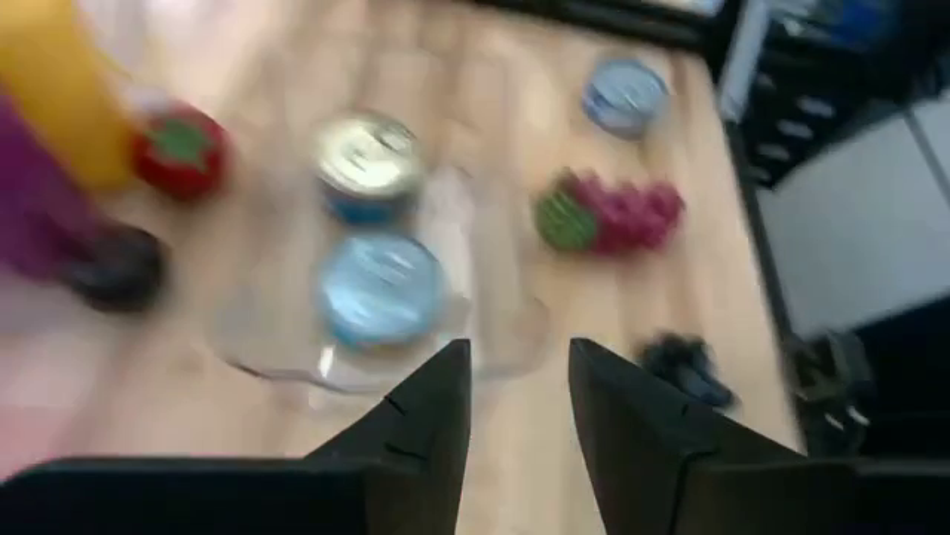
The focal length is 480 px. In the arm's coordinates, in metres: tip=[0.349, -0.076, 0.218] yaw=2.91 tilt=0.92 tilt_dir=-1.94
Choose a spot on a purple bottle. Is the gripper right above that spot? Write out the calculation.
Purple bottle: pixel (51, 222)
Going straight down, the gripper lands at: (432, 492)
Error right in the picture ~ -0.248 m
Error up in the picture ~ 0.141 m
Picture right, in the arm's axes = (cos(yaw), sin(yaw)) = (cos(2.91), sin(2.91)) = (-0.973, 0.230)
Picture up, in the arm's axes = (-sin(yaw), cos(yaw)) = (-0.230, -0.973)
Move = error right * picture right + error up * picture up = -0.248 * (-0.973, 0.230) + 0.141 * (-0.230, -0.973) = (0.209, -0.194) m
New position = tip + move = (0.349, -0.076) + (0.209, -0.194) = (0.558, -0.270) m
Distance to move = sqrt(0.209**2 + (-0.194)**2) = 0.285 m
Lined up (within 0.02 m)? 0.285 >= 0.02, so no
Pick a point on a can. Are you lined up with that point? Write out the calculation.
Can: pixel (367, 150)
Going straight down, the gripper lands at: (432, 492)
Error right in the picture ~ -0.066 m
Error up in the picture ~ 0.233 m
Picture right, in the arm's axes = (cos(yaw), sin(yaw)) = (cos(2.91), sin(2.91)) = (-0.973, 0.230)
Picture up, in the arm's axes = (-sin(yaw), cos(yaw)) = (-0.230, -0.973)
Move = error right * picture right + error up * picture up = -0.066 * (-0.973, 0.230) + 0.233 * (-0.230, -0.973) = (0.011, -0.242) m
New position = tip + move = (0.349, -0.076) + (0.011, -0.242) = (0.360, -0.318) m
Distance to move = sqrt(0.011**2 + (-0.242)**2) = 0.242 m
Lined up (within 0.02 m)? 0.242 >= 0.02, so no
